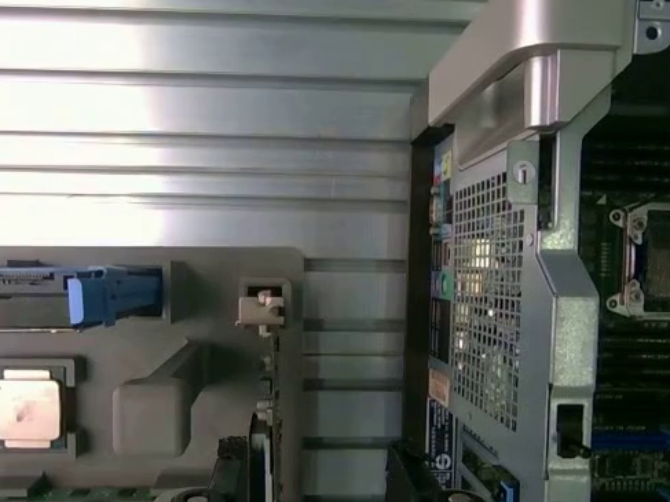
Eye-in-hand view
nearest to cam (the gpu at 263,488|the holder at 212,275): The gpu
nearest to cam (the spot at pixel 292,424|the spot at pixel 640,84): The spot at pixel 640,84
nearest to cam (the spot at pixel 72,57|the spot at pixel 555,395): The spot at pixel 555,395
